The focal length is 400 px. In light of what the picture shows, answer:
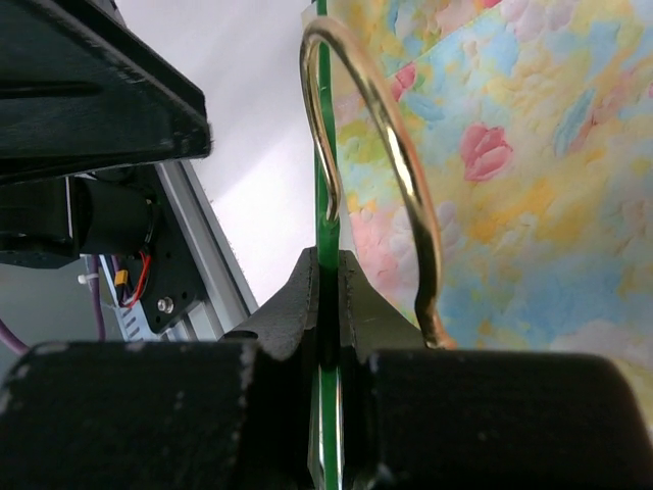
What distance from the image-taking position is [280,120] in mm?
315

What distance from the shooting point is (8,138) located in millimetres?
117

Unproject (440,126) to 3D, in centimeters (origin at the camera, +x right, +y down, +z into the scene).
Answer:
(6.1, -7.0, 22.5)

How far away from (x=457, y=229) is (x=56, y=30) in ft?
0.604

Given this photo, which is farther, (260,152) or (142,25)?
(142,25)

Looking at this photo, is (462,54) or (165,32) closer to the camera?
(462,54)

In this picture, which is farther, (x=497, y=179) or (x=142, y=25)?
(x=142, y=25)

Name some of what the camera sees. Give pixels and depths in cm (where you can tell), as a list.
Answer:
- hanger (327,255)
- skirt (531,153): 19.0 cm

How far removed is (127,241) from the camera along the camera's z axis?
34.9 centimetres

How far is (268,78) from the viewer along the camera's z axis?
330mm

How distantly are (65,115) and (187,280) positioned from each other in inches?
9.01

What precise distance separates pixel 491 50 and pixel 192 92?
0.154 metres

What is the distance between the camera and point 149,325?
359 mm

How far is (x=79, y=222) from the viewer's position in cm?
29.5

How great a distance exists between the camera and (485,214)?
203 millimetres

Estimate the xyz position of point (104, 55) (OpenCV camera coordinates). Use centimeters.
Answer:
(-6.7, -5.7, 11.6)

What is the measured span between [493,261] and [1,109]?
0.648 feet

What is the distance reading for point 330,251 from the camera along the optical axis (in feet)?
0.418
